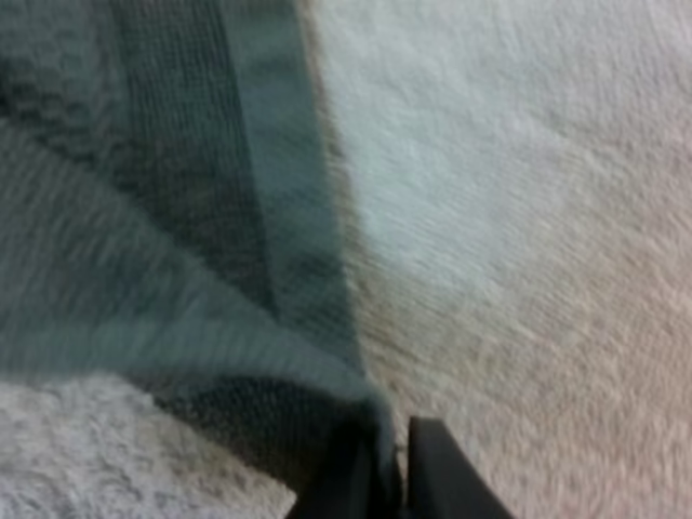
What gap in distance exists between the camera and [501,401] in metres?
0.162

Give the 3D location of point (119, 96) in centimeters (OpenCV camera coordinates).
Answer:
(-4.9, -3.6, 13.9)

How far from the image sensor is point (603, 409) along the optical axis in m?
0.161

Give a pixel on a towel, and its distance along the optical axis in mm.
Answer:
(163,216), 141 mm

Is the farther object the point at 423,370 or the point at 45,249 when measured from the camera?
the point at 423,370

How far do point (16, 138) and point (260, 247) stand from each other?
0.176ft

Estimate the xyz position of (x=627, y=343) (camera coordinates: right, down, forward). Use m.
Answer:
(0.065, 0.018, 0.158)

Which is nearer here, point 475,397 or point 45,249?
point 45,249

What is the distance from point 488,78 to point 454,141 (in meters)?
0.016

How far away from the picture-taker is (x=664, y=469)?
163 mm

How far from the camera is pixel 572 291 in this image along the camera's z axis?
157 mm

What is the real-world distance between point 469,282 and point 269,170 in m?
0.054

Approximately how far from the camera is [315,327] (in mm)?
147

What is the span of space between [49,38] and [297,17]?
52 mm

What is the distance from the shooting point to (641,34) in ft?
0.483

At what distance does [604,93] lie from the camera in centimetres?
15.0

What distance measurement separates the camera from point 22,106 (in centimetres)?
13.5
